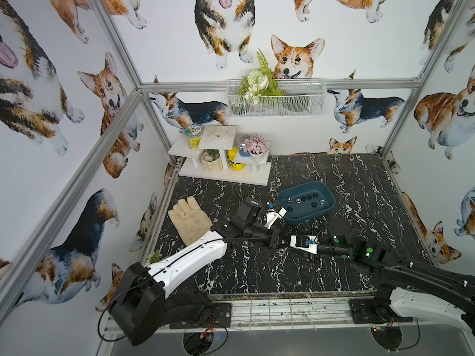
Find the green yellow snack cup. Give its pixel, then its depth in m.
(194, 133), 0.995 m
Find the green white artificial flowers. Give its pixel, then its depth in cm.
(260, 82), 78.8 cm
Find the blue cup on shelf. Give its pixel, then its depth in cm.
(241, 138), 98.5 cm
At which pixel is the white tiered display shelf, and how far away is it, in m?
(218, 158), 1.108 m
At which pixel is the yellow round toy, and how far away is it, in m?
(232, 153), 1.065 m
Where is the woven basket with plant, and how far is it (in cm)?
(212, 162), 110.6 cm
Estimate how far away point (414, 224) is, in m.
1.027
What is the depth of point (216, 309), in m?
0.775
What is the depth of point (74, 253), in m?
0.620
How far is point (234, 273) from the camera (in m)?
0.849
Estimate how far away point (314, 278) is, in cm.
83.1
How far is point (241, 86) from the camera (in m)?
0.874
